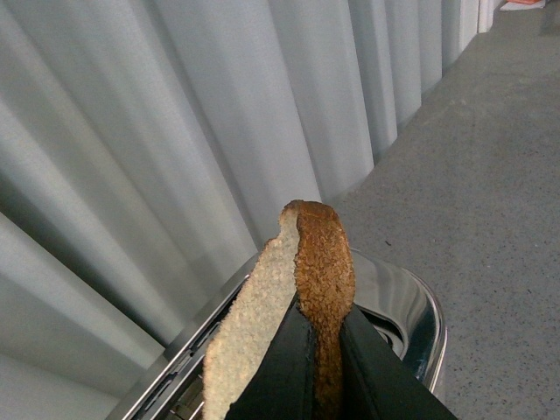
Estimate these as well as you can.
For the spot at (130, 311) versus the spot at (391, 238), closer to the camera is the spot at (130, 311).
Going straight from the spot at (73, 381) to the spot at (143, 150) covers 220 mm.
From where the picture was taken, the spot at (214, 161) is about 378 mm away.
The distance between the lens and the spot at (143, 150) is 340 mm.
